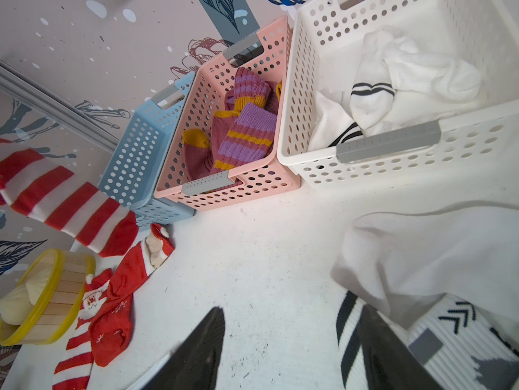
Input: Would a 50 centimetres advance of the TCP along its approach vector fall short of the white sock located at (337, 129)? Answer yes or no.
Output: No.
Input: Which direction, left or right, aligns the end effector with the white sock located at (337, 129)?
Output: Right, no doubt.
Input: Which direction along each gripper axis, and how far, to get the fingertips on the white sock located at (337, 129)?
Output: Move 6.1 centimetres to the right, 2.8 centimetres up and 23.4 centimetres forward.
